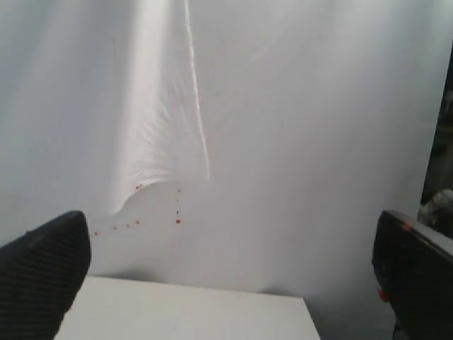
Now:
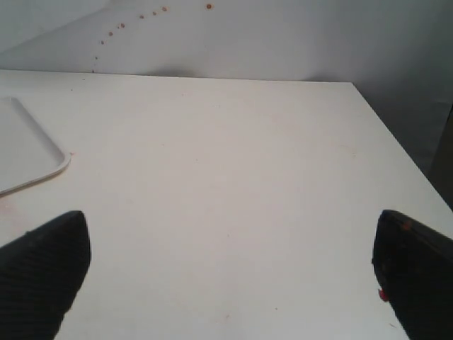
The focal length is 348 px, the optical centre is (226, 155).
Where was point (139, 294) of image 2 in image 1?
out of view
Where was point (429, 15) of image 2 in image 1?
[363, 248]
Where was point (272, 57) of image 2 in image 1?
[230, 268]
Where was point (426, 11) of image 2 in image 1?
[361, 245]
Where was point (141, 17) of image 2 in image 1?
[115, 228]
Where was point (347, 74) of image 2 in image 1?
[298, 287]
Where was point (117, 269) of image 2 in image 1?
out of view
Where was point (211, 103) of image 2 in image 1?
[168, 320]
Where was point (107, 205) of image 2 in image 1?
out of view
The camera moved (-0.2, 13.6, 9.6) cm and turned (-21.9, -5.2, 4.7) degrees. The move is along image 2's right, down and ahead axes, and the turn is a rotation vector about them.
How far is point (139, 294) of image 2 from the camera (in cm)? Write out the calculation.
Same point in image 1: out of view, so can't triangulate
Depth ~ 29.5 cm
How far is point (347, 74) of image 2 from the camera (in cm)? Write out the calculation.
Same point in image 1: (298, 287)
Lens distortion: small
Corrected for the turn = (298, 287) rotated by (21.9, 5.2, -4.7) degrees = (331, 142)
Parallax in y = 142 - 74 = 68 px
Pixels from centre = 142 - 155 = -13 px
Depth = (focal length * move down - pixels from centre * move ahead) / parallax = (348 * 13.6 - (-13) * 9.6) / 68 = (4732.8 - (-124.8)) / 68 = 4857.6 / 68 = 71.4 cm
